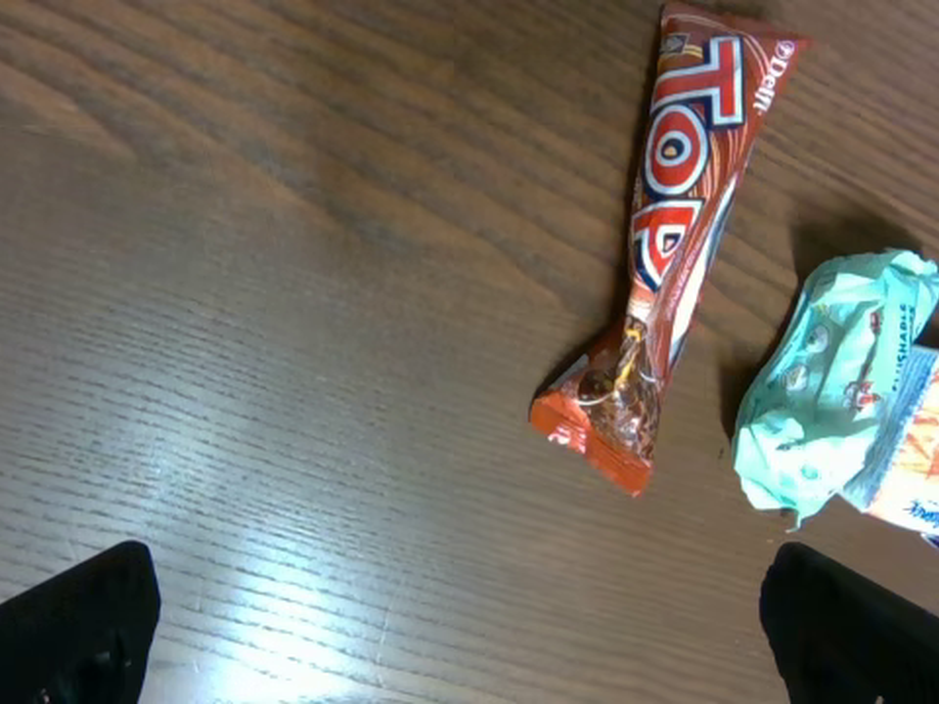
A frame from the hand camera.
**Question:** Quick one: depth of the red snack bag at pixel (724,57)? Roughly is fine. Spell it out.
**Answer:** Twenty-one centimetres

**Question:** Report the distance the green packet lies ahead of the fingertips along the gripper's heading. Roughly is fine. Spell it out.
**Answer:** Fourteen centimetres

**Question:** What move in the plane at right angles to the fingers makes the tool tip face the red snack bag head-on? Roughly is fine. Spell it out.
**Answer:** Right: nine centimetres, then up: seven centimetres

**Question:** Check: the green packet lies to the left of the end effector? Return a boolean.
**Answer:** False

